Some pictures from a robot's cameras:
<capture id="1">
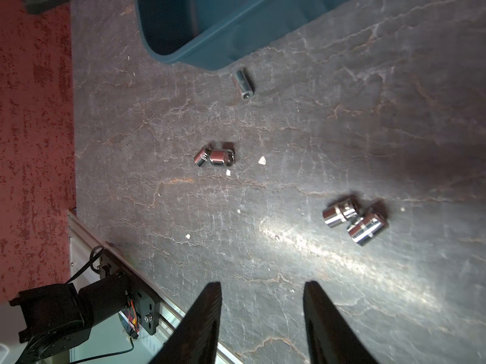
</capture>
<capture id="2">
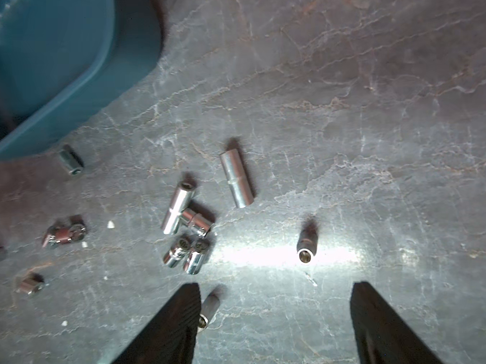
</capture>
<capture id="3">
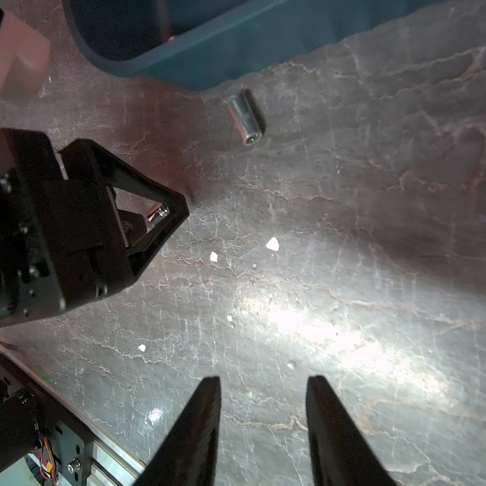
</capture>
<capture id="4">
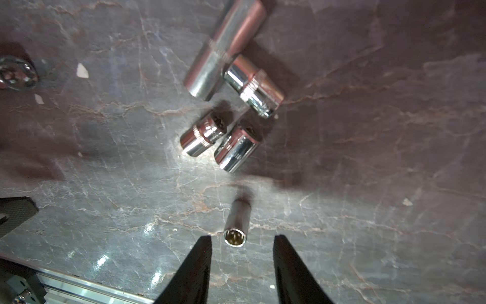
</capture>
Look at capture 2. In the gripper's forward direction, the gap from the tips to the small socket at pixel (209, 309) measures 3.5 inches.
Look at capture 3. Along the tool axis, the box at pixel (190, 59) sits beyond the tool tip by 3.4 inches.
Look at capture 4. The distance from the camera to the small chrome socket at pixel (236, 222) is 4.4 inches.
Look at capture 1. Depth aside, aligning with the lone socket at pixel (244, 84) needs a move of 0.7 inches to the left and 2.9 inches up.
